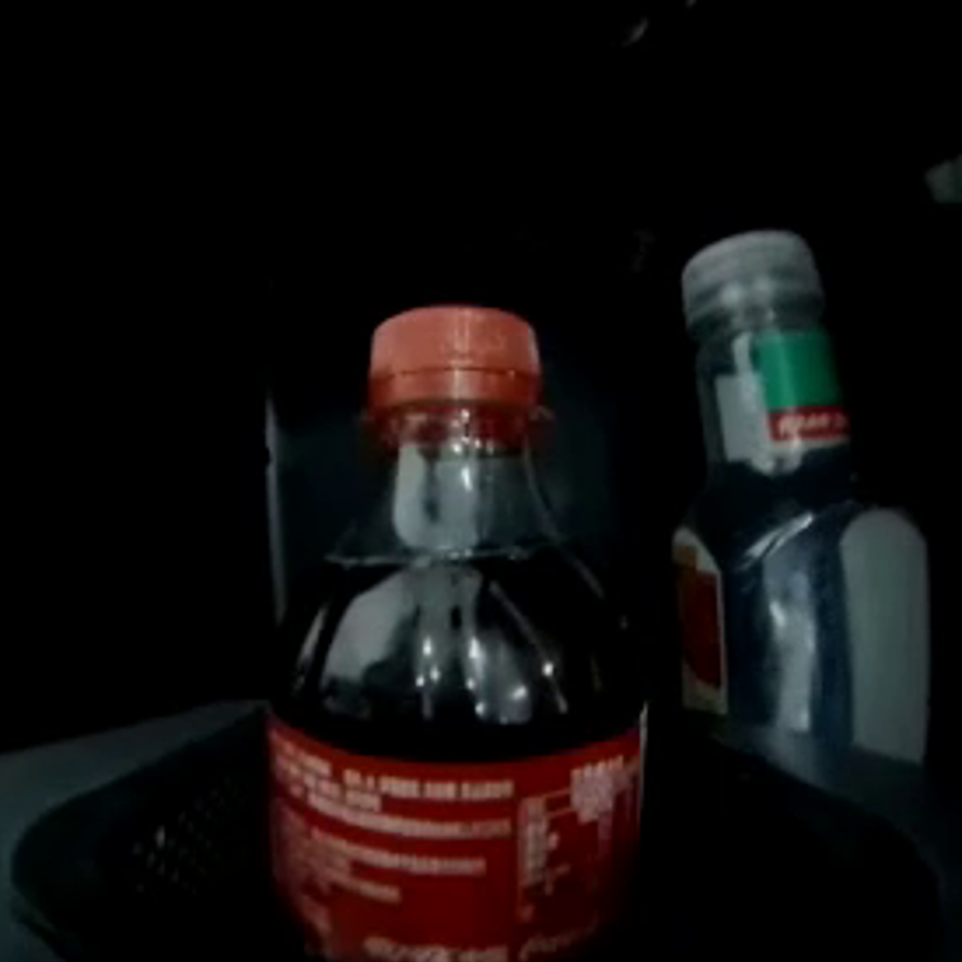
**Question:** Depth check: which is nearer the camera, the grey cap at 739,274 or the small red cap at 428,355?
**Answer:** Comparing the grey cap at 739,274 with the small red cap at 428,355, the nearer to the camera is the small red cap.

